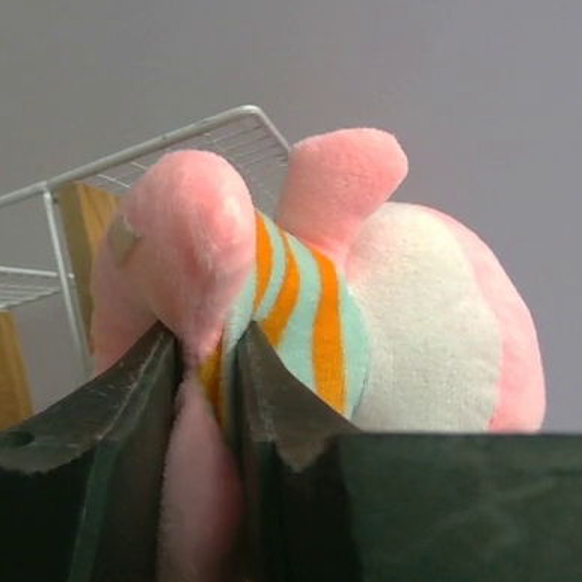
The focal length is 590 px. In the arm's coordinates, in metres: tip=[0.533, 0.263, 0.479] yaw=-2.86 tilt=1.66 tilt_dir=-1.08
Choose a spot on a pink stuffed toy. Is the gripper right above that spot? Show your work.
Pink stuffed toy: at (382, 302)
Spot straight below the gripper: (206, 331)
Error right in the image ≈ 0.026 m
Error up in the image ≈ 0.019 m
Image right, in the arm's axes = (cos(yaw), sin(yaw)) = (cos(-2.86), sin(-2.86)) = (-0.961, -0.278)
Image up, in the arm's axes = (-sin(yaw), cos(yaw)) = (0.278, -0.961)
Move = error right × image right + error up × image up = 0.026 × (-0.961, -0.278) + 0.019 × (0.278, -0.961) = (-0.020, -0.025) m
New position = tip + move = (0.533, 0.263) + (-0.020, -0.025) = (0.513, 0.238) m
Distance to move = √((-0.020)² + (-0.025)²) = 0.032 m
Lined up (within 0.02 m)? 0.032 ≥ 0.02, so no
